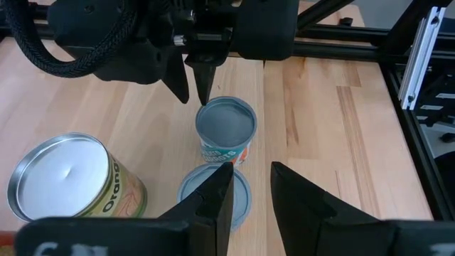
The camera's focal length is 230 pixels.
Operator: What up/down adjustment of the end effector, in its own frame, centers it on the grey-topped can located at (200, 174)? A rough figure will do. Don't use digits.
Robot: Six centimetres down.
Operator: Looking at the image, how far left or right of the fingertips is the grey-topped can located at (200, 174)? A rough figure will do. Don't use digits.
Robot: Four centimetres to the left.
